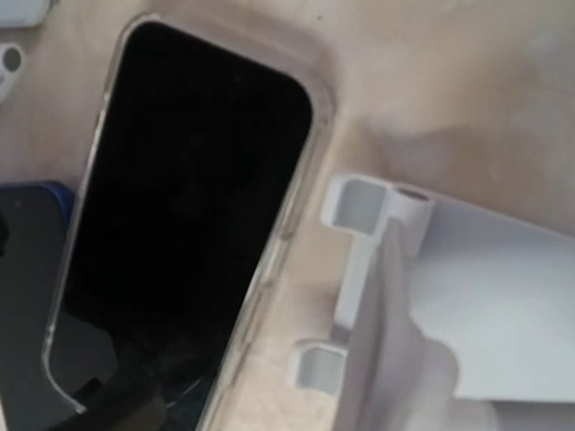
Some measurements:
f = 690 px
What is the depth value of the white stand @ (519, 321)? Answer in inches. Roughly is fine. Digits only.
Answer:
7
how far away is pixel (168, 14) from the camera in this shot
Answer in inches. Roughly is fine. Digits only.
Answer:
9
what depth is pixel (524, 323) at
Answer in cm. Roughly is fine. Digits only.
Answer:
18
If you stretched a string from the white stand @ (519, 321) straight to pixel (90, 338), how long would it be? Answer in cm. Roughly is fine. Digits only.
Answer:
15
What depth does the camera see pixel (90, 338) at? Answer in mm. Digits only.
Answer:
247
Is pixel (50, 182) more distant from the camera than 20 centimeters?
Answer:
Yep.
